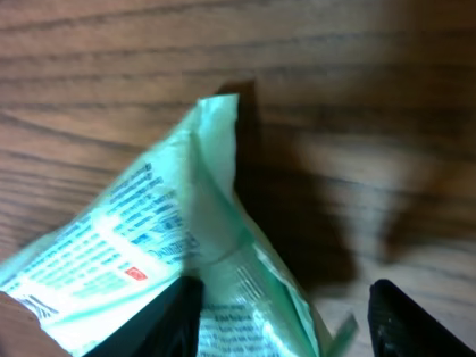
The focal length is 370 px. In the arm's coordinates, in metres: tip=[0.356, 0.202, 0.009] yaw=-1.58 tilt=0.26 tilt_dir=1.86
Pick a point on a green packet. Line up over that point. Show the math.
Green packet: pixel (166, 226)
Going straight down, the gripper lands at: (287, 296)
Gap right in the image ≈ -0.029 m
Gap up in the image ≈ 0.019 m
Image right, in the arm's axes = (cos(yaw), sin(yaw)) = (cos(-1.58), sin(-1.58)) = (-0.009, -1.000)
Image up, in the arm's axes = (-sin(yaw), cos(yaw)) = (1.000, -0.009)
Move = gap right × image right + gap up × image up = -0.029 × (-0.009, -1.000) + 0.019 × (1.000, -0.009) = (0.019, 0.029) m
Target = tip + move = (0.356, 0.202) + (0.019, 0.029) = (0.375, 0.231) m
Distance to move = √(0.019² + 0.029²) = 0.035 m
Lined up already (within 0.02 m)? 0.035 ≥ 0.02, so no
